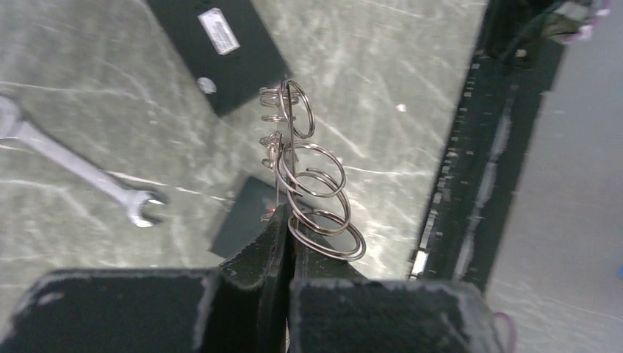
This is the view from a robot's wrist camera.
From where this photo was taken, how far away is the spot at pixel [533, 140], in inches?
~17.4 inches

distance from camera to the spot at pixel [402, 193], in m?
~0.425 meters

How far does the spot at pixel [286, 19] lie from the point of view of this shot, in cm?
~37.9 centimeters

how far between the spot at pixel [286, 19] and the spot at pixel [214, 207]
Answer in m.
~0.244 meters

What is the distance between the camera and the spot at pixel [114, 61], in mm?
~356 millimeters

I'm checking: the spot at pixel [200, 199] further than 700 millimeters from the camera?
no

